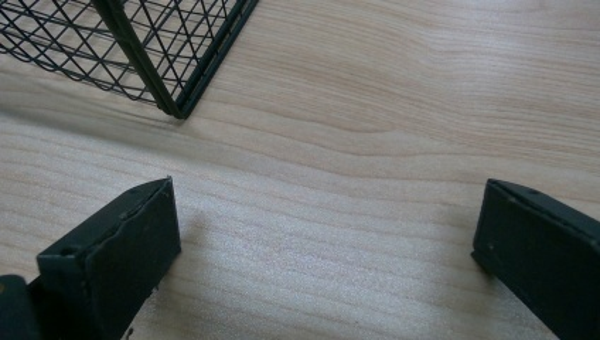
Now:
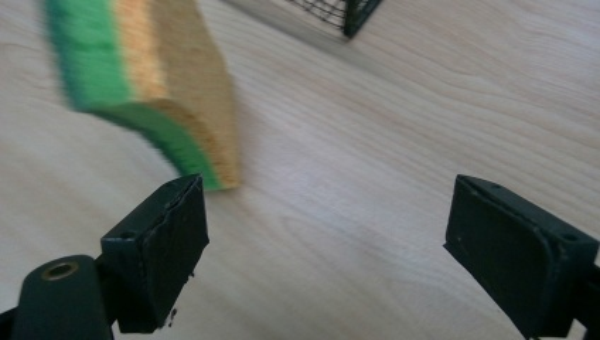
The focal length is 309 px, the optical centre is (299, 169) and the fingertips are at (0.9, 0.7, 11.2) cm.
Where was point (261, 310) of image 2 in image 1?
out of view
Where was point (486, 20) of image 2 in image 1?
[380, 48]
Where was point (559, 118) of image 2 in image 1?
[532, 167]
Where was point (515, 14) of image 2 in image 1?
[415, 34]
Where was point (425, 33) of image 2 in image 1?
[300, 83]
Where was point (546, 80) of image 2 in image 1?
[490, 112]
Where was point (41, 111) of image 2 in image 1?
out of view
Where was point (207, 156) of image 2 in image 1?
out of view
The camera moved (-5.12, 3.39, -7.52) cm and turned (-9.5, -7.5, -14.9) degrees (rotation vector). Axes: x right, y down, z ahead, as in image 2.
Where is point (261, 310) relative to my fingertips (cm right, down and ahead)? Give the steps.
In image 1: out of view, so can't triangulate
Depth by eye: about 14.3 cm
Right of the camera = (x - centre x) * depth / focal length = (261 - 299) * 14.3 / 309 = -1.8 cm
Down from the camera = (y - centre y) * depth / focal length = (310 - 169) * 14.3 / 309 = 6.5 cm
Offset = (right, down, depth) - fingertips = (-1.8, 6.5, 14.3) - (0.9, 0.7, 11.2) = (-2.7, 5.8, 3.1) cm
Would the fingertips close on that exact spot? no
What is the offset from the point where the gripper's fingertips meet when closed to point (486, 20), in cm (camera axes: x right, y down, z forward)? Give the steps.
In image 1: (380, 48)
Lens distortion: small, but the shift is too small to rely on once the turn is undone
Depth by eye: about 19.3 cm
Right of the camera: about 11.8 cm
Down from the camera: about -9.4 cm
Offset = (right, down, depth) - fingertips = (11.8, -9.4, 19.3) - (0.9, 0.7, 11.2) = (10.9, -10.1, 8.1) cm
Would the fingertips close on that exact spot? no
